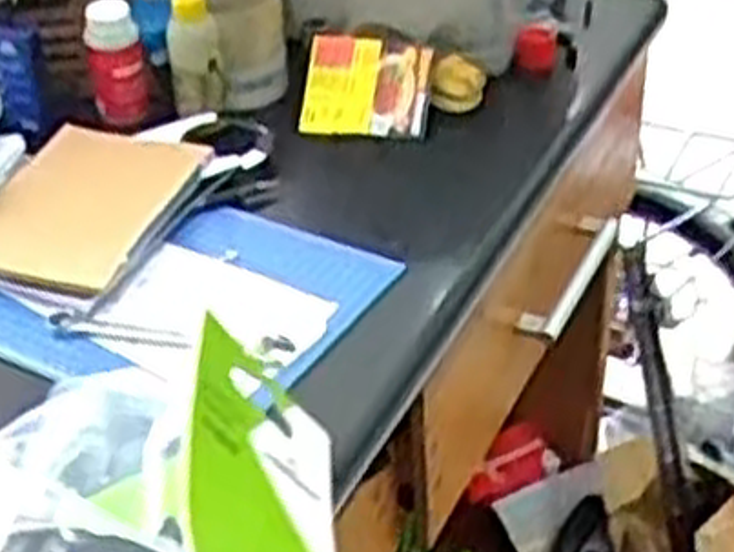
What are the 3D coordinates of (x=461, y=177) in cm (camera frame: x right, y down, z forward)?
(8.1, -8.3, 112.2)

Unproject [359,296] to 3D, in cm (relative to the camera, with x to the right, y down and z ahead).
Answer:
(-0.5, 1.5, 93.2)

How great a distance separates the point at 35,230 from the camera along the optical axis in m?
1.131

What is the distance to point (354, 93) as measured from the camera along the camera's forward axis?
3.742 ft

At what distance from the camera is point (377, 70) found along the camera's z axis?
1.147 metres

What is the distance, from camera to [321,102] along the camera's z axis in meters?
1.144

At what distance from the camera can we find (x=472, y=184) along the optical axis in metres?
1.122

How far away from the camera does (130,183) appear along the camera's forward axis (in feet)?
3.619

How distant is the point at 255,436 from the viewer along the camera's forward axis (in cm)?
36.9

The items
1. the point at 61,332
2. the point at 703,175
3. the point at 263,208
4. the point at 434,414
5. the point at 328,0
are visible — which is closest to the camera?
the point at 61,332

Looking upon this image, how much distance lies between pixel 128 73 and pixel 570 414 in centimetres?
86.8

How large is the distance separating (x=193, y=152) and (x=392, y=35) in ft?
0.684

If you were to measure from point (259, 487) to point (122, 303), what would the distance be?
0.590 m

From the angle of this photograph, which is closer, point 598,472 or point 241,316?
point 241,316

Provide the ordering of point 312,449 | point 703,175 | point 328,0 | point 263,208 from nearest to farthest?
1. point 312,449
2. point 263,208
3. point 328,0
4. point 703,175

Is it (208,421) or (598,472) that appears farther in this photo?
(598,472)

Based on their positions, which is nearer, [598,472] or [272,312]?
[272,312]

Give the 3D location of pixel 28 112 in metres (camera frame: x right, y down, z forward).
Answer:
(-0.284, -0.136, 1.130)

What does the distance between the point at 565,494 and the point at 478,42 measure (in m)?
0.654

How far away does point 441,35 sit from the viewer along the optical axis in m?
1.234

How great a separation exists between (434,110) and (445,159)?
0.150 feet

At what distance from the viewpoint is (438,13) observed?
1.199 metres

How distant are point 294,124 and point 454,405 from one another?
492mm
